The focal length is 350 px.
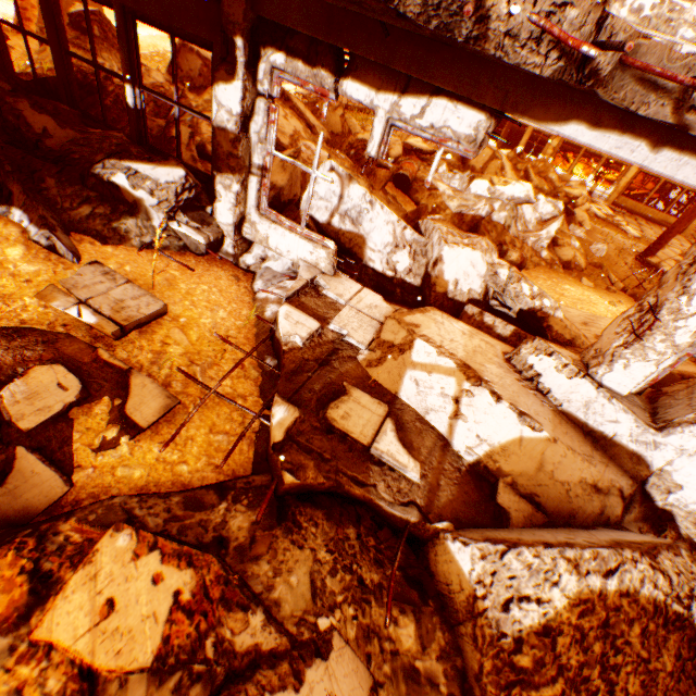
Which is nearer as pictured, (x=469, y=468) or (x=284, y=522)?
(x=284, y=522)

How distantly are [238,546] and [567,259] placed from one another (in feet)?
40.2

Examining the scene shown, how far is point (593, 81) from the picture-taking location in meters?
1.88

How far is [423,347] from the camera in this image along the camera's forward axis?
387 cm

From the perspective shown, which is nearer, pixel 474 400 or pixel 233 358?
pixel 474 400

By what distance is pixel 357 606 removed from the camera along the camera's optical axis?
2367mm

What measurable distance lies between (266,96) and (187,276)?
91.3 inches

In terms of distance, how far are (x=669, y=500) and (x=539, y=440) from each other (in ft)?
4.46

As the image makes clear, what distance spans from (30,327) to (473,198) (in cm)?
1020

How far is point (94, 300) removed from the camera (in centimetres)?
358

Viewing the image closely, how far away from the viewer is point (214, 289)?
4641 mm

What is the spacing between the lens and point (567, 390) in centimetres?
376

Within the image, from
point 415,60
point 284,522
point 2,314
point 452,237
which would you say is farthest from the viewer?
point 452,237

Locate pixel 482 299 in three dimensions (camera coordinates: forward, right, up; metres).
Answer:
(5.70, 2.20, 0.79)

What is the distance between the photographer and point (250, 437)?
3.62 meters

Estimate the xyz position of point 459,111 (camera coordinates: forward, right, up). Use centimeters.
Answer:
(315, 101, 214)

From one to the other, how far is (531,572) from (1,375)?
4223mm

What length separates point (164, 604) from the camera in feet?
6.53

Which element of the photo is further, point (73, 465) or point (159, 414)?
point (159, 414)

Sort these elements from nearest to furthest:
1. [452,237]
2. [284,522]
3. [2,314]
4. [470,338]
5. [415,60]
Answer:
[284,522] → [415,60] → [2,314] → [470,338] → [452,237]

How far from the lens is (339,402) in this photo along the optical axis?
3258 mm

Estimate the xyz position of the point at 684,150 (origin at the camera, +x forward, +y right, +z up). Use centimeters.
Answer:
(254, 246, 144)

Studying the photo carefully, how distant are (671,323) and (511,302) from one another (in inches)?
99.8
